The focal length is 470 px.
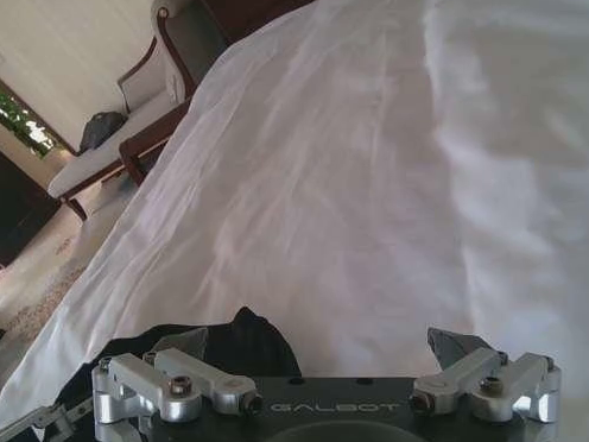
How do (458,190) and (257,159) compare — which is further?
(257,159)

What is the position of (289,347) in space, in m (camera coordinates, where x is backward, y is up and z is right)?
(-0.345, -0.094, -0.004)

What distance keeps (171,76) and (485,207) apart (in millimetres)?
2943

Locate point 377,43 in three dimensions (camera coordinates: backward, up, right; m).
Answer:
(-0.726, 0.276, 0.128)

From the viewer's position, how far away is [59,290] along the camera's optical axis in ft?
9.526

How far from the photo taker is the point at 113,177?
13.997 feet

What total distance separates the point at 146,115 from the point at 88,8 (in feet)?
3.212

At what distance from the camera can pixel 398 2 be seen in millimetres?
813

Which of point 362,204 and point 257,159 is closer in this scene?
point 362,204

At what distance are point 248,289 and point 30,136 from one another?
17.209ft

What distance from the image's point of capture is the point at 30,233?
4.546 metres

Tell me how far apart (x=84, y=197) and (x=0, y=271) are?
1.041 metres

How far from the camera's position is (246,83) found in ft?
3.272

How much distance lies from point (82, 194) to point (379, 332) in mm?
4798

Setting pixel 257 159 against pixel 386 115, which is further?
pixel 257 159

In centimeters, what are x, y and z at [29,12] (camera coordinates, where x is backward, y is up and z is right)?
(-352.1, 157.5, -200.3)

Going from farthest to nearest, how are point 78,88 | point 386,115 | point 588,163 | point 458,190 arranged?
point 78,88, point 386,115, point 458,190, point 588,163

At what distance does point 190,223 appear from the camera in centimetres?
63.8

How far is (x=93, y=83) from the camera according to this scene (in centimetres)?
382.4

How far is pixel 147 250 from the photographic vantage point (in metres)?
0.663

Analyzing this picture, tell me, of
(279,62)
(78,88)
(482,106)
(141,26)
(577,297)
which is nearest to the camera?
(577,297)

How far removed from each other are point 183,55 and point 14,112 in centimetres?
267.1

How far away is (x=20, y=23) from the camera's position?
141.33 inches
